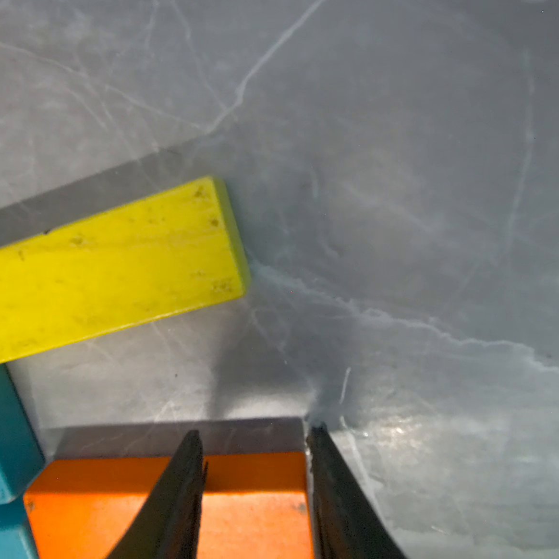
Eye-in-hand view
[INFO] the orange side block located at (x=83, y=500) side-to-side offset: left by 55 mm
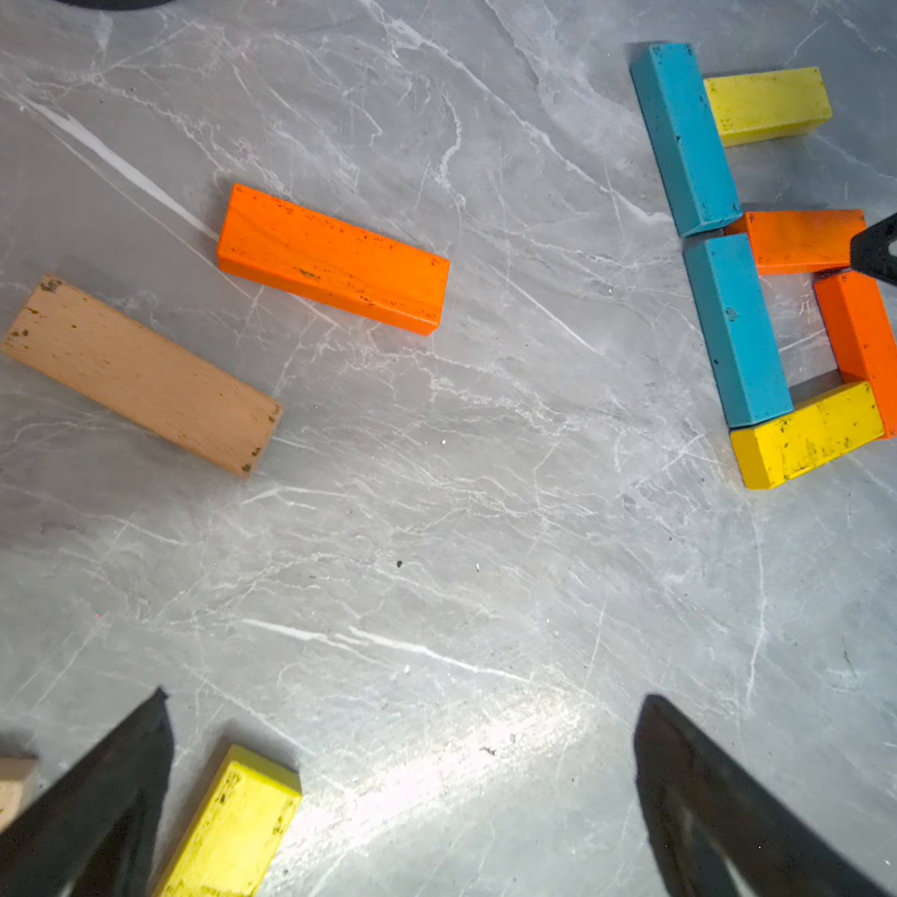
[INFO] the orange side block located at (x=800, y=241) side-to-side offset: right by 210 mm
